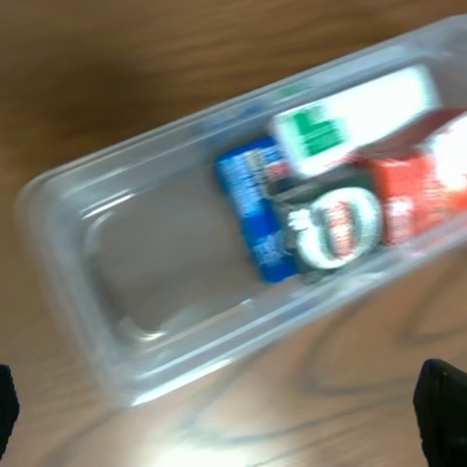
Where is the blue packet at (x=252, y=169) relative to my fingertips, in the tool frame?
3.5 centimeters to the right, 2.1 centimeters down, 22.7 centimeters forward
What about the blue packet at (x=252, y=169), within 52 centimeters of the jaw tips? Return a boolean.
true
